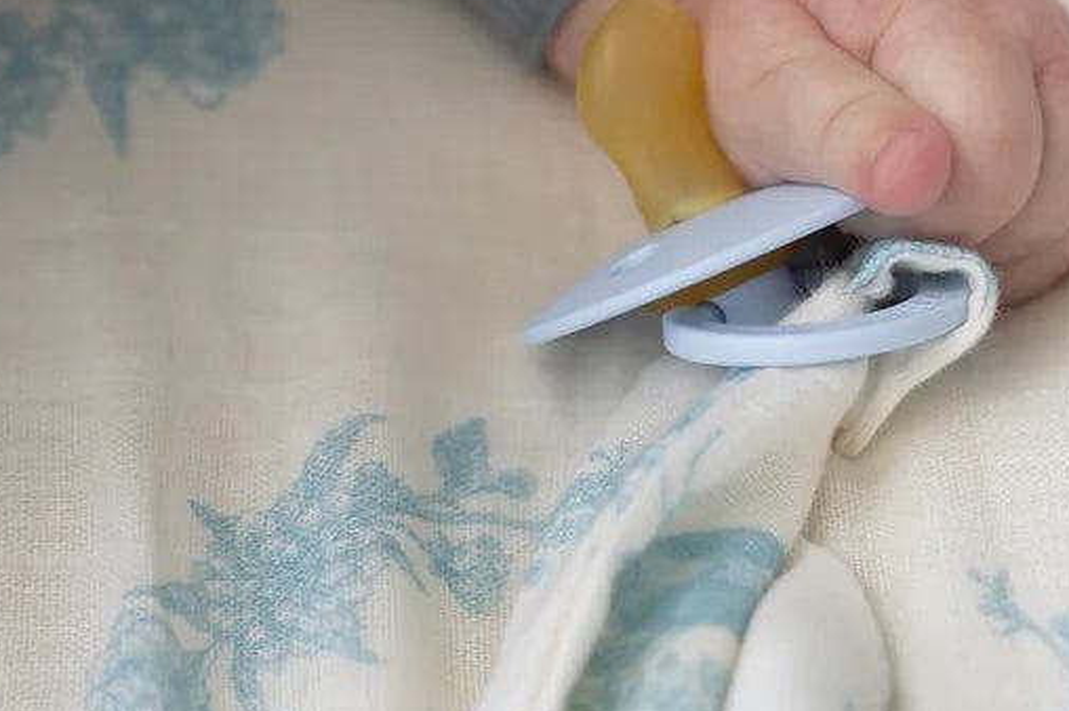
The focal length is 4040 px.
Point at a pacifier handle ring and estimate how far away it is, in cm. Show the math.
Location: (825, 335)
Endpoints: (668, 348), (966, 310)
Size in the image = sqrt((966 - 668)^2 + (348 - 310)^2) = 300 px
Actual size: about 3.5 cm
Distance from the camera = focal length * actual size / size in the image = 4040 * 3.5 / 300 = 47.1 cm
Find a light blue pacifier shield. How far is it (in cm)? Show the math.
Location: (693, 257)
Endpoints: (527, 329), (857, 196)
Size in the image = sqrt((857 - 527)^2 + (329 - 196)^2) = 356 px
Actual size: about 4.2 cm
Distance from the camera = focal length * actual size / size in the image = 4040 * 4.2 / 356 = 47.7 cm
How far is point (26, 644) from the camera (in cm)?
46.0
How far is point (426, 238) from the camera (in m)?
0.513
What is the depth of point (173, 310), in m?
0.498
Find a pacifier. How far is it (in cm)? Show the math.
Location: (714, 221)
Endpoints: (579, 64), (838, 358)
Size in the image = sqrt((838 - 579)^2 + (358 - 64)^2) = 392 px
Actual size: about 4.8 cm
Distance from the camera = focal length * actual size / size in the image = 4040 * 4.8 / 392 = 49.5 cm
